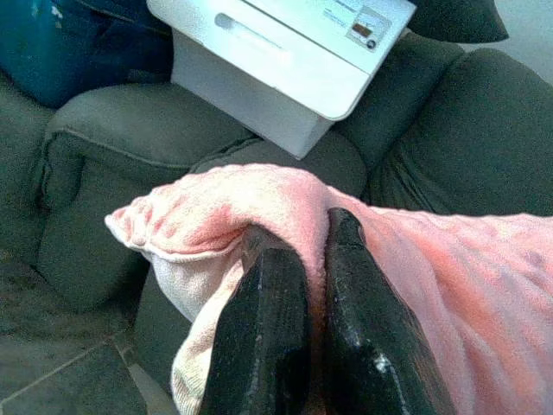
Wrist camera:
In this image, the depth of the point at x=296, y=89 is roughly 525 mm.
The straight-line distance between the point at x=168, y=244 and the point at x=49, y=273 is 823 mm.
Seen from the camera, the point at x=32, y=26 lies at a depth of 512 mm.
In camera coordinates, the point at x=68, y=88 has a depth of 582 mm.
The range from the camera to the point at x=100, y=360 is 820 mm.
